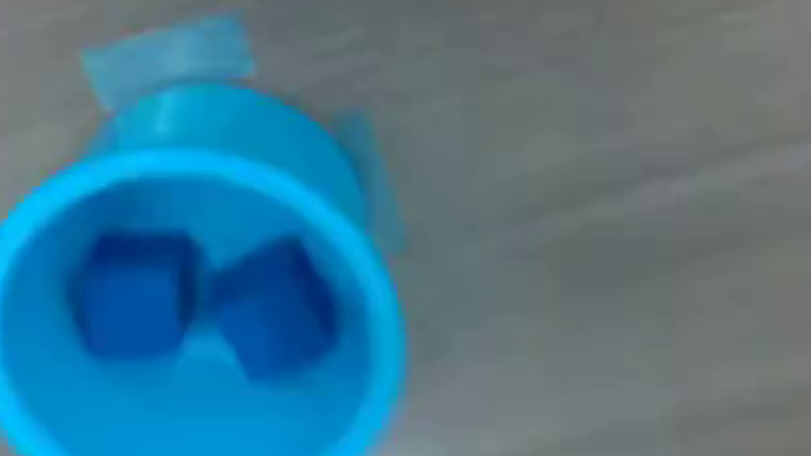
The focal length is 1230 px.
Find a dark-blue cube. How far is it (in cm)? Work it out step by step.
Pixel: (272, 302)
Edges: (243, 260), (309, 364)
Size in the image = sqrt((309 - 243)**2 + (364 - 260)**2) = 123 px
True size ~ 3.3 cm
Distance from the camera = focal length * true size / size in the image = 1230 * 3.3 / 123 = 33.0 cm
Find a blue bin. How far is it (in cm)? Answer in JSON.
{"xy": [175, 442], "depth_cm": 32.4}
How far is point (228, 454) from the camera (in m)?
0.32
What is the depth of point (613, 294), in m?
0.34
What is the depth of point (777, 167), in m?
0.32
